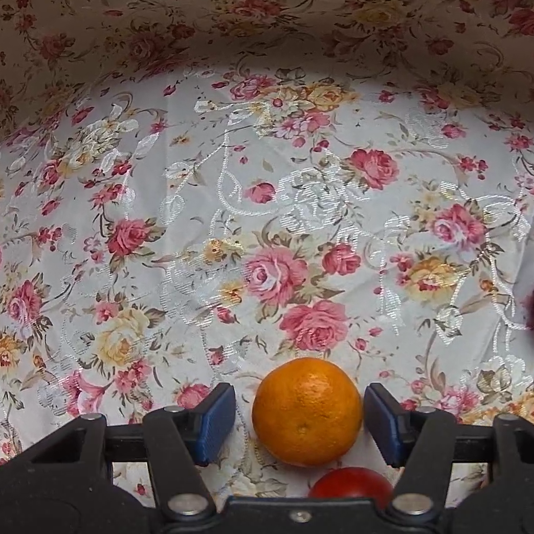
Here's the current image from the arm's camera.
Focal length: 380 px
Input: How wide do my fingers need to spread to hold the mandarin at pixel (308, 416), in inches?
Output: 1.6
